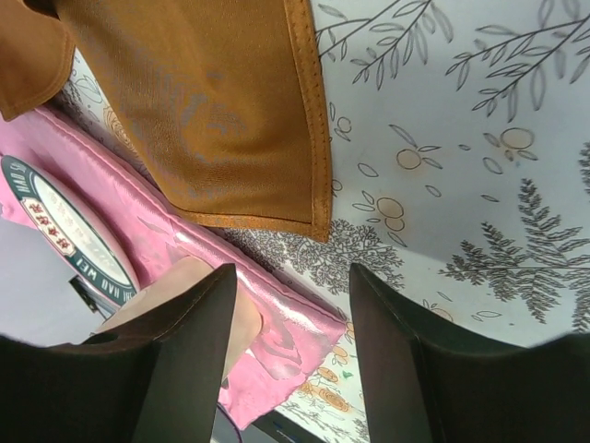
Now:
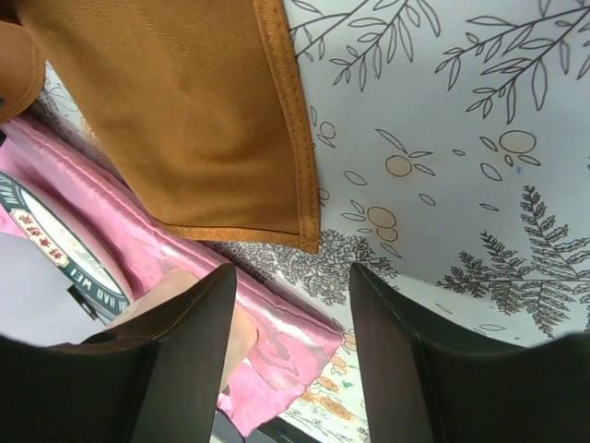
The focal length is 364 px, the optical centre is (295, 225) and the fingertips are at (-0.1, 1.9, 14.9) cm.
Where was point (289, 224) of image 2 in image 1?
[302, 213]
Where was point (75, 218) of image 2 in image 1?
[87, 206]
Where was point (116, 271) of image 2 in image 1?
[124, 261]
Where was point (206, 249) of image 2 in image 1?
[219, 238]
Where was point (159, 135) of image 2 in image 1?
[184, 125]
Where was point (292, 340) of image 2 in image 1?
[298, 326]
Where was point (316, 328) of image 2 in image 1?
[321, 315]
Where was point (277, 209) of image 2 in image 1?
[291, 198]
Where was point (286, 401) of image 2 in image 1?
[286, 392]
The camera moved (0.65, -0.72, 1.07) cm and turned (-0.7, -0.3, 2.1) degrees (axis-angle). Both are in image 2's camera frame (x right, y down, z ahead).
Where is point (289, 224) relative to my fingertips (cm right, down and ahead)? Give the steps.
Same point in image 1: (302, 213)
Lens distortion: small
Without the rotation = (302, 213) rotated by (0.7, 0.3, -2.1) degrees = (303, 208)
Shift in y = 208 - 224 = -16 px
Pixels from centre = 208 - 225 = -17 px
Depth = (focal length * move down - pixels from centre * move ahead) / shift = (364 * (-0.72) - (-17) * 1.07) / (-16) = (-262.08 - (-18.19)) / (-16) = -243.89 / (-16) = 15.2 cm
Right of the camera = (x - centre x) * depth / focal length = (289 - 295) * 15.2 / 364 = -0.3 cm
Down from the camera = (y - centre y) * depth / focal length = (224 - 225) * 15.2 / 364 = 0.0 cm
Offset = (right, down, depth) - fingertips = (-0.3, 0.0, 15.2) - (-0.1, 1.9, 14.9) = (-0.2, -1.9, 0.3) cm
Would the fingertips close on that exact spot? no
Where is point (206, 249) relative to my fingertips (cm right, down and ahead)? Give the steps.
Same point in image 1: (219, 238)
Lens distortion: small
Without the rotation = (219, 238) rotated by (0.7, 0.3, -2.1) degrees = (221, 236)
Shift in x = 221 - 206 = 15 px
Pixels from centre = 221 - 295 = -74 px
Depth = (focal length * move right - pixels from centre * move ahead) / shift = (364 * 0.65 - (-74) * 1.07) / 15 = (236.6 - (-79.18)) / 15 = 315.78 / 15 = 21.1 cm
Right of the camera = (x - centre x) * depth / focal length = (206 - 295) * 21.1 / 364 = -5.2 cm
Down from the camera = (y - centre y) * depth / focal length = (249 - 225) * 21.1 / 364 = 1.4 cm
Offset = (right, down, depth) - fingertips = (-5.2, 1.4, 21.1) - (-0.1, 1.9, 14.9) = (-5.1, -0.5, 6.2) cm
Would the fingertips close on that exact spot? no
